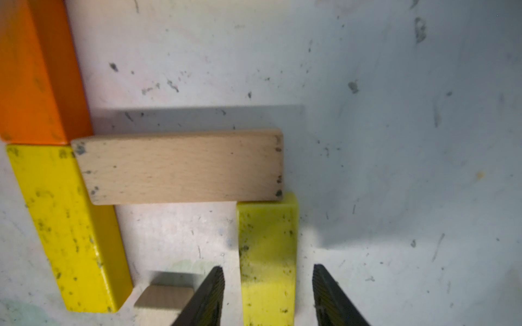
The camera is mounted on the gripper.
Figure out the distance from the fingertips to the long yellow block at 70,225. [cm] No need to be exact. About 10 cm
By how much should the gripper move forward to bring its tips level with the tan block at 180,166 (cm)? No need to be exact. About 1 cm
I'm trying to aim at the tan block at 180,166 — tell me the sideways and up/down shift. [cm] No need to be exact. Left by 4 cm; up by 5 cm
